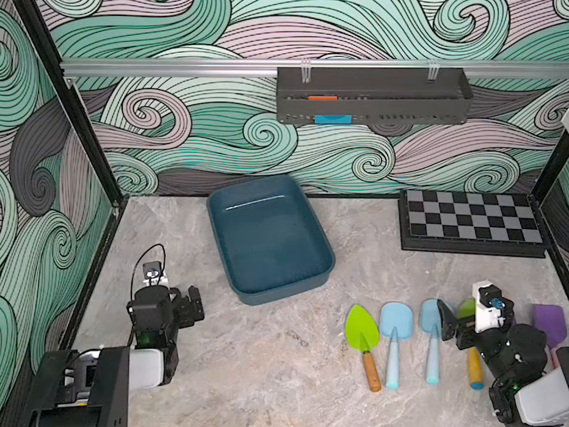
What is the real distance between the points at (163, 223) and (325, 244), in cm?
45.2
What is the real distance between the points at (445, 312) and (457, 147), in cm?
50.7
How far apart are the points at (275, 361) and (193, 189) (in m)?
0.58
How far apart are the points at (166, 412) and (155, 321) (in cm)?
23.9
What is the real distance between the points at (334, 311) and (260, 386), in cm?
23.2
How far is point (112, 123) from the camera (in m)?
1.10
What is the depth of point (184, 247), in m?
1.12
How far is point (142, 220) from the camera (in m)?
1.19
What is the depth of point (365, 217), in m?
1.20
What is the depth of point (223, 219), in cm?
117.5
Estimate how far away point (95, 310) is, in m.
1.02
